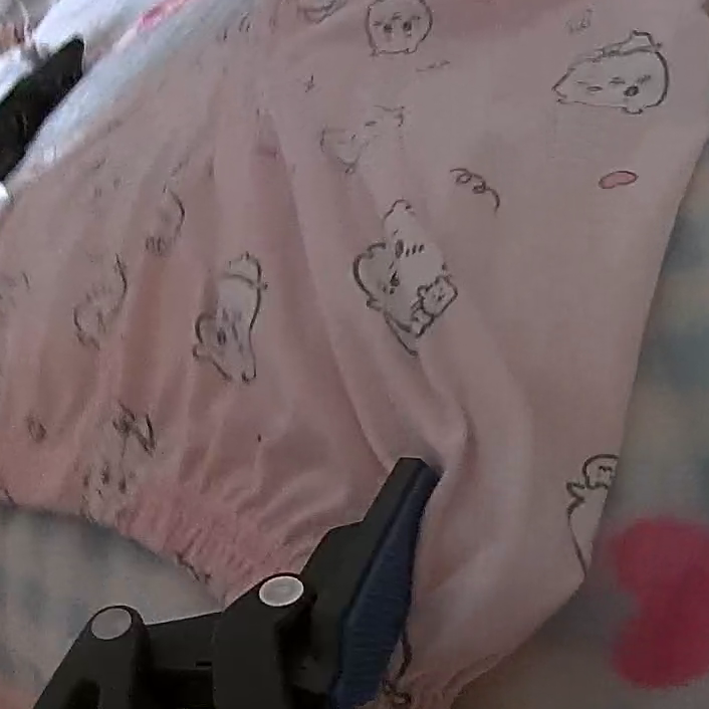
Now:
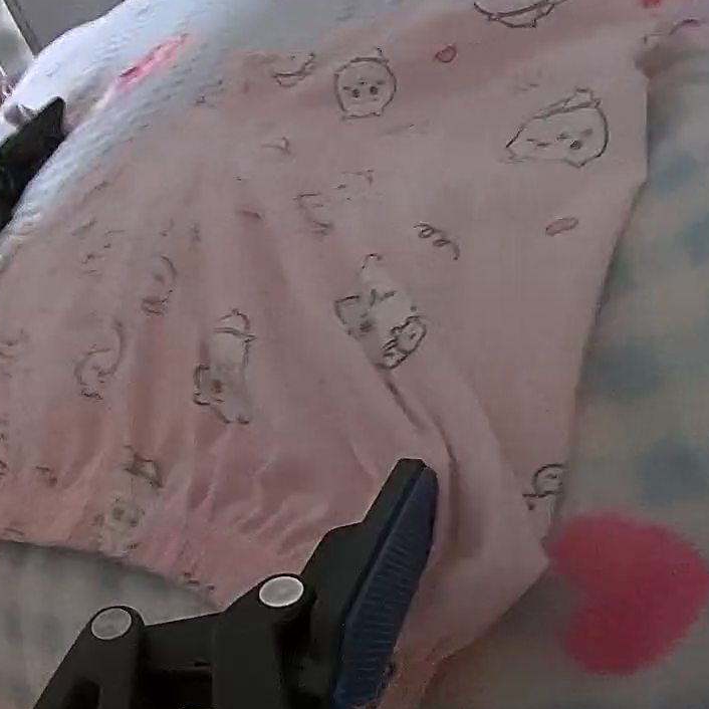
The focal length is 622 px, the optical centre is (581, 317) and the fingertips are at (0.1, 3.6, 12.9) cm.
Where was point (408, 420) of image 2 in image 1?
[429, 395]
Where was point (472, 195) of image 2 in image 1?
[516, 139]
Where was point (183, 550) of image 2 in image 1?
[177, 524]
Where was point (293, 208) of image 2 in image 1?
[315, 146]
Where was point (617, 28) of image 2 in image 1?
out of view
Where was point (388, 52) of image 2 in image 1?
out of view
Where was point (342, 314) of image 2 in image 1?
[362, 270]
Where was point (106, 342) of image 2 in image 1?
[108, 285]
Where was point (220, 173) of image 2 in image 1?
[239, 108]
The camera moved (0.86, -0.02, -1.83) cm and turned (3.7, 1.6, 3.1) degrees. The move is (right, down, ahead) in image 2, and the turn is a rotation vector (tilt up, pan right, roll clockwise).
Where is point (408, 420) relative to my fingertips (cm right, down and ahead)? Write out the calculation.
Same point in image 1: (429, 395)
Lens distortion: too large to triangulate
Depth ~ 14.5 cm
Right of the camera ~ -4.2 cm
Down from the camera ~ 2.5 cm
Offset = (right, down, depth) - fingertips = (-4.2, 2.5, 14.5) - (0.1, 3.6, 12.9) = (-4.3, -1.1, 1.6) cm
Between the fingers? no
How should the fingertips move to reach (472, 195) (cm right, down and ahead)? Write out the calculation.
Same point in image 1: (516, 139)
Lens distortion: small
Without the rotation = (516, 139) rotated by (-3.7, -1.6, -3.1) degrees = (491, 185)
Parallax in x = 491 - 472 = 19 px
Pixels from centre = 491 - 581 = -90 px
Depth = (focal length * move right - pixels from centre * move ahead) / parallax = (622 * 0.86 - (-90) * (-1.83)) / 19 = (534.92 - 164.7) / 19 = 370.22 / 19 = 19.5 cm
Right of the camera = (x - centre x) * depth / focal length = (472 - 581) * 19.5 / 622 = -3.4 cm
Down from the camera = (y - centre y) * depth / focal length = (195 - 317) * 19.5 / 622 = -3.8 cm
Offset = (right, down, depth) - fingertips = (-3.4, -3.8, 19.5) - (0.1, 3.6, 12.9) = (-3.5, -7.4, 6.6) cm
Between the fingers? no
